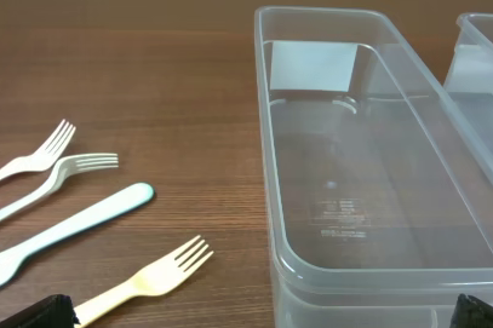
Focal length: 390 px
Give the sideways direction in the photo in which the container located at <405, 228> must be moved to align with the gripper.
A) left
B) right
Answer:
A
Gripper stays still; the white fork located at <36, 162> moves. Left or right in the image to align?
A) right
B) left
Answer:
A
For the container located at <405, 228> to reach the white fork located at <36, 162>, which vertical direction in the image does it need to move?
A) down
B) up
Answer:
B
